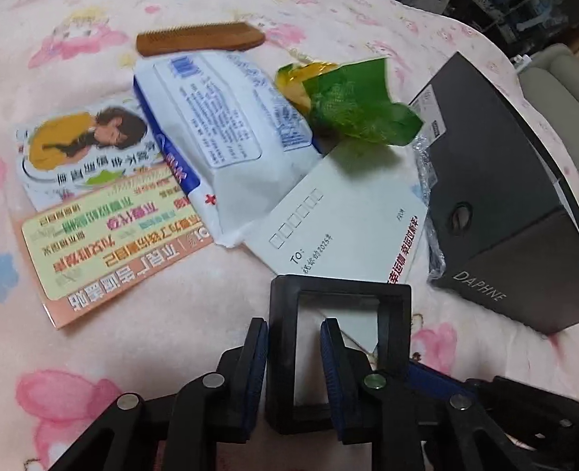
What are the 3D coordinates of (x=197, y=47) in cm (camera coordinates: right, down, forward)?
(-7.4, -15.3, 18.5)

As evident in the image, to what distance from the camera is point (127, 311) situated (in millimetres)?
94

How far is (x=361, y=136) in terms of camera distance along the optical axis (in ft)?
0.639

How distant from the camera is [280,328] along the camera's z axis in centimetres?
10.8

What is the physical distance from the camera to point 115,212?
0.110 m

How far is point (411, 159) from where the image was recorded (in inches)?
9.17

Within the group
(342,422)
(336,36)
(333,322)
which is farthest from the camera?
(336,36)

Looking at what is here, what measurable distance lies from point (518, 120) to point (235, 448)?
440 mm

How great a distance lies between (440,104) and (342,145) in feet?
0.461

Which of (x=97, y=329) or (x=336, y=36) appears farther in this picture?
(x=336, y=36)

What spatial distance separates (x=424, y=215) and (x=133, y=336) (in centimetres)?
20.9

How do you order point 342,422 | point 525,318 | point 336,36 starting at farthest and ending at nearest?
point 336,36 > point 525,318 > point 342,422

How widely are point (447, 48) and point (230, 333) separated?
1.036 m

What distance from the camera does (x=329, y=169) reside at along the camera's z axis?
0.178 m

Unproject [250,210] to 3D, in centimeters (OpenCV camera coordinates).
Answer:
(-1.9, -1.2, 14.0)

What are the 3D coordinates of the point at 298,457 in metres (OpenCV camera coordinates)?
(0.004, 0.095, 0.096)

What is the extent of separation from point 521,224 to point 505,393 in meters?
0.096

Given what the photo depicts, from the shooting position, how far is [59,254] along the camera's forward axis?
8.8 centimetres

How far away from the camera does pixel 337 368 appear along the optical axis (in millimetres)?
83

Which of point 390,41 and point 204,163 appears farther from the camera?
point 390,41

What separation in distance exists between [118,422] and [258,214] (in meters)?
0.111

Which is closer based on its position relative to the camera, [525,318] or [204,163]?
[204,163]

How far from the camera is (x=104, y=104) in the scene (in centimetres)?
13.2
